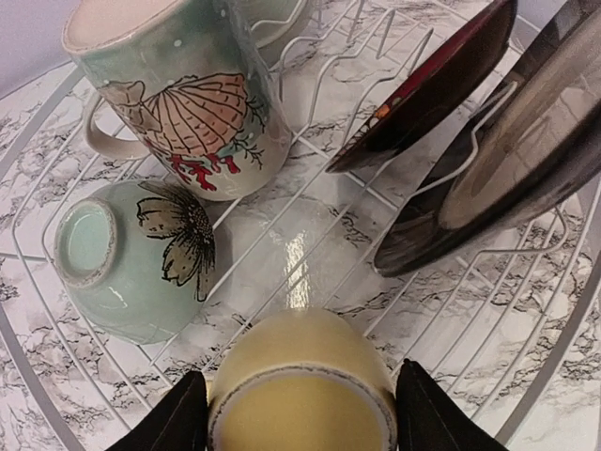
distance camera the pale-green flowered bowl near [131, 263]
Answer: Maybe 16.0 centimetres.
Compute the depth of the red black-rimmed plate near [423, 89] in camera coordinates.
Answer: Approximately 10.6 centimetres.
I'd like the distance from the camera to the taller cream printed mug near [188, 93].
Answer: Approximately 12.1 centimetres.
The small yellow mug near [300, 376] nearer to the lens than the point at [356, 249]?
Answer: yes
